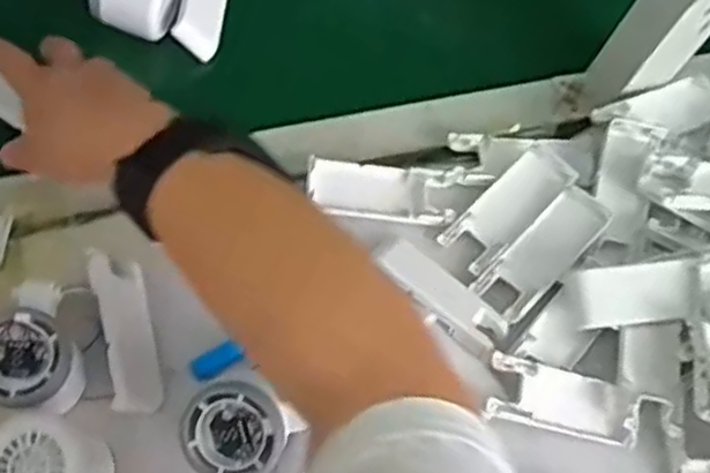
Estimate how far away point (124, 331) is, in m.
0.470
